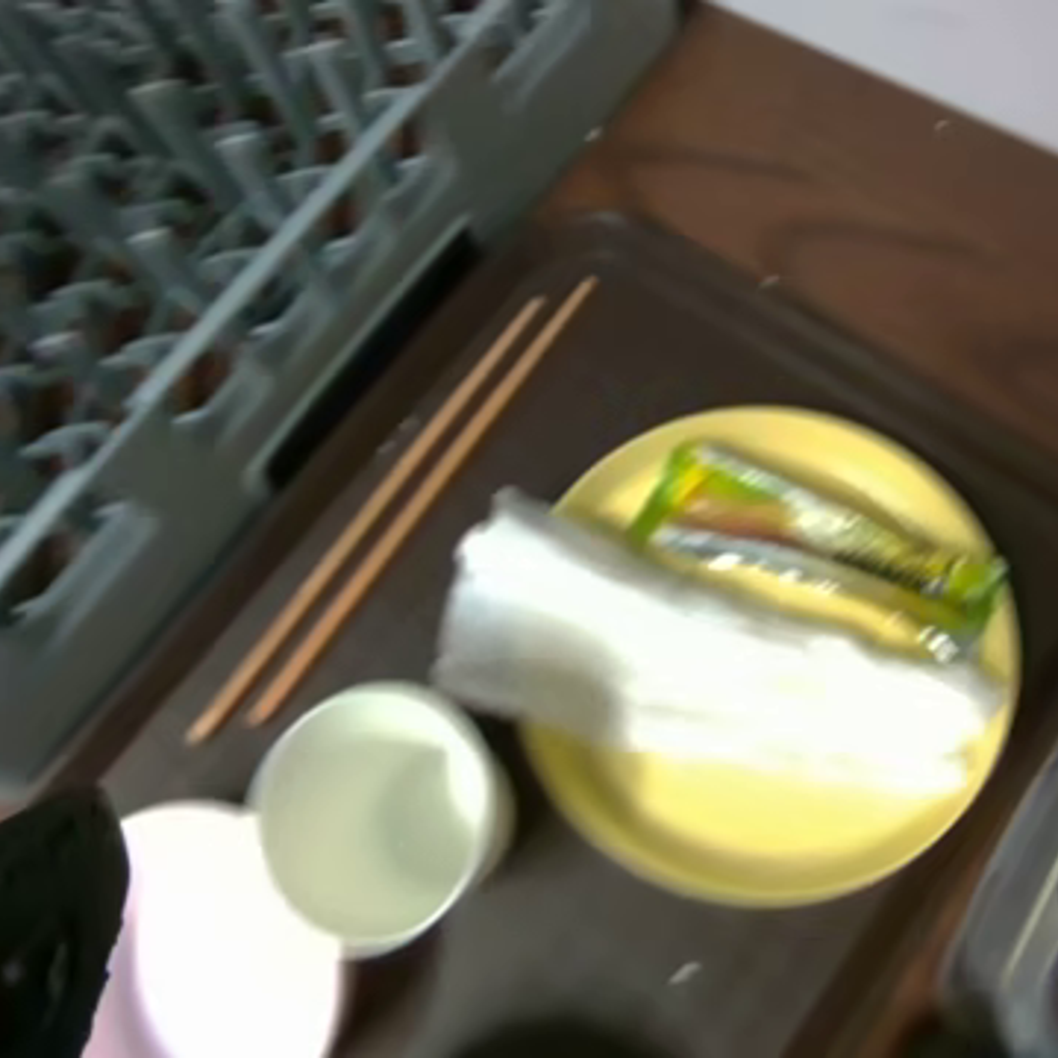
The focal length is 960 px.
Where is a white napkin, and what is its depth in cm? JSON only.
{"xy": [606, 648], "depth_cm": 36.1}
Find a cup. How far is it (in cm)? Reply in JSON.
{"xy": [377, 789], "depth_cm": 33.0}
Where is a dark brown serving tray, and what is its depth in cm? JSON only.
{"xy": [568, 941], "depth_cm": 34.8}
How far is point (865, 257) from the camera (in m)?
0.43
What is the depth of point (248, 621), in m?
0.40
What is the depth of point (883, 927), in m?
0.34
